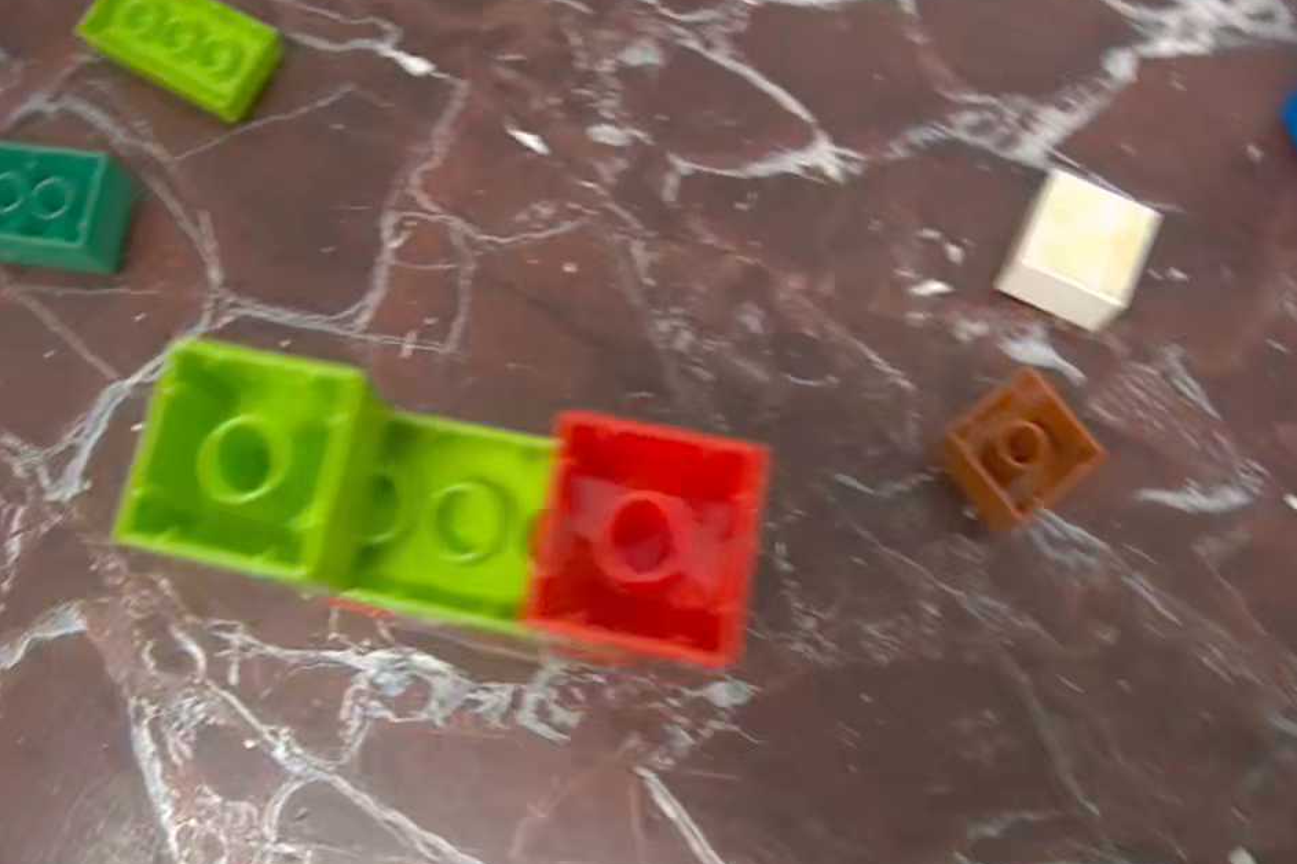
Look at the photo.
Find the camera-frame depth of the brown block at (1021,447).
About 10.7 in
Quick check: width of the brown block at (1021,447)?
About 1.5 in
